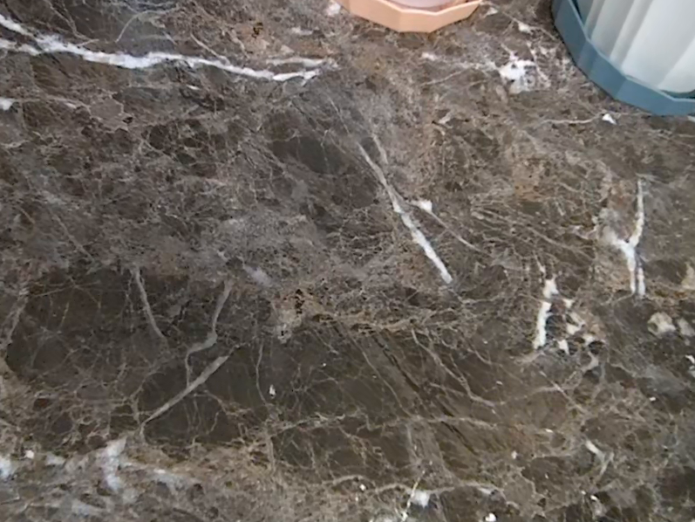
The extra depth of the spot at pixel (451, 130) over the spot at pixel (62, 508) is 116 millimeters.
From the lens, the spot at pixel (602, 113) is about 377 millimeters away.
As the crow flies, the spot at pixel (430, 19) to the spot at pixel (550, 240) is 137 millimeters.
The camera is separated from the spot at pixel (550, 240) by 335 millimeters.
The depth at the spot at pixel (675, 401) is 321 millimeters.
Between the spot at pixel (373, 69) and the spot at pixel (451, 130), the distance is 56 millimeters.
